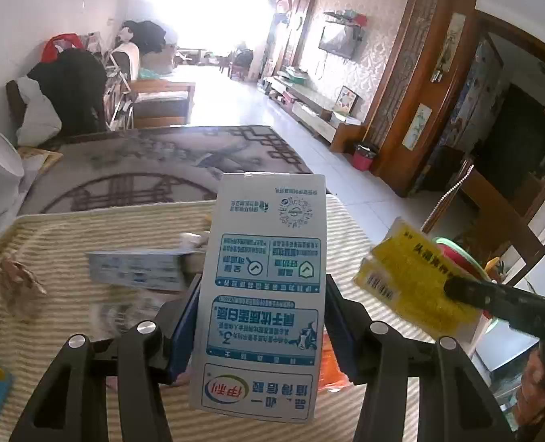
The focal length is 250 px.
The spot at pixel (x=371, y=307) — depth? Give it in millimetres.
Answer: 356
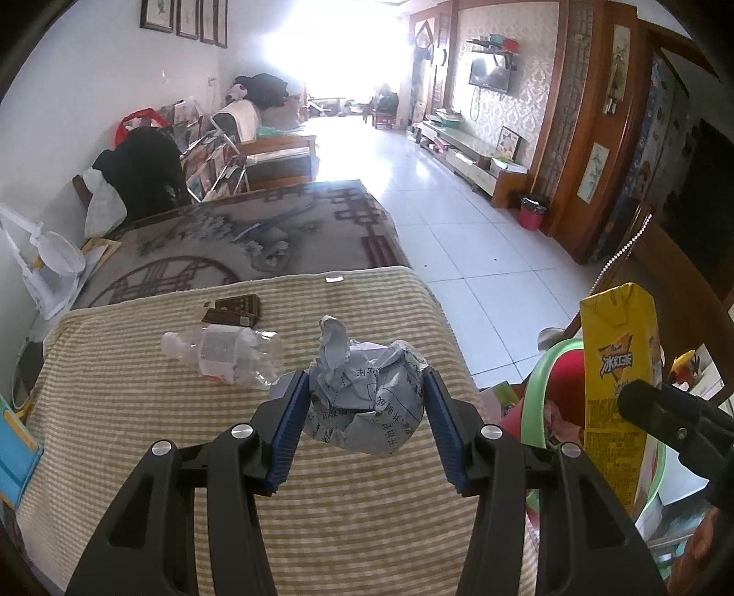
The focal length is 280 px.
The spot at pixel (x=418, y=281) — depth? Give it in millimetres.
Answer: 415
